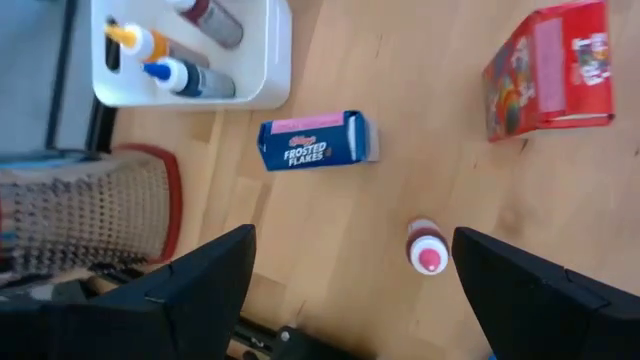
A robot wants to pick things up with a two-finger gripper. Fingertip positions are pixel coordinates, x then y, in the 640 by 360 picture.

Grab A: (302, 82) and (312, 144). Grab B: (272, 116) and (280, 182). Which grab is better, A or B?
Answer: B

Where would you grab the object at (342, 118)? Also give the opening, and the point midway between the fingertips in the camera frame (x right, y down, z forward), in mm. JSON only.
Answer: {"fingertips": [[315, 107], [321, 182]], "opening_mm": 60, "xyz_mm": [-3, -30, 257]}

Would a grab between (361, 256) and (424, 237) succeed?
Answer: No

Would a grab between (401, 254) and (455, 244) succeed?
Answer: Yes

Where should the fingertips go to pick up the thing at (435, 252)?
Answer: [[397, 252], [458, 240]]

